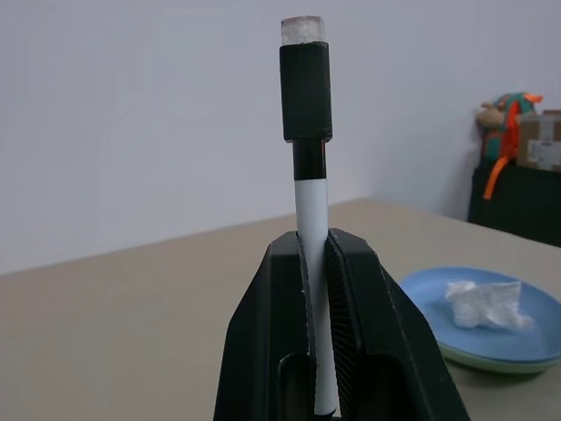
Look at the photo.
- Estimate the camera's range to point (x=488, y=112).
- Approx. 102.0 cm.
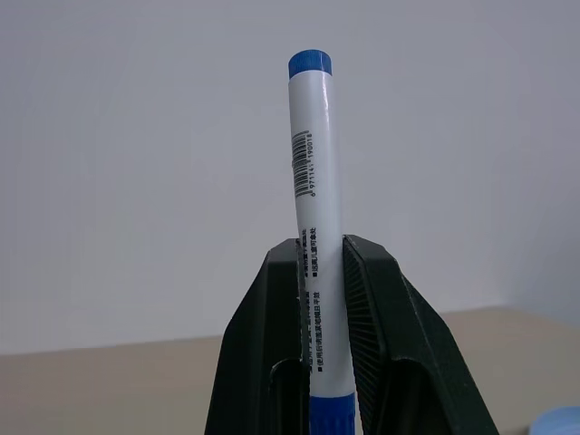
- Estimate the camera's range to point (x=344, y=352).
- Approx. 9.0 cm.
